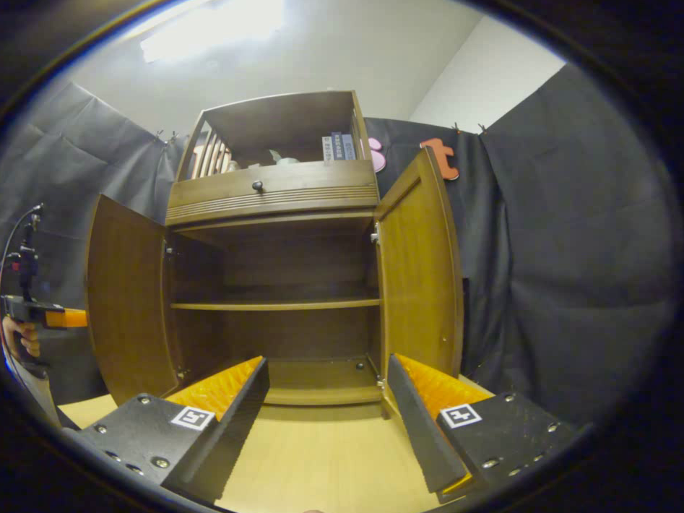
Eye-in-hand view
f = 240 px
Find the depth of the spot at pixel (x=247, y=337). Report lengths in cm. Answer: 80.7 centimetres
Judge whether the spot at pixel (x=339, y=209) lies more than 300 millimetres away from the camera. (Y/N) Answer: Y
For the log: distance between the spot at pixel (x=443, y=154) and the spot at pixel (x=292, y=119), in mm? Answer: 768 millimetres
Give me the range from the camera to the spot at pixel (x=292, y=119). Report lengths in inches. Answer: 29.6 inches
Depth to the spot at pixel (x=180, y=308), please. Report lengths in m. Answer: 0.514 metres
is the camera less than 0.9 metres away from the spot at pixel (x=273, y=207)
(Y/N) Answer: Y
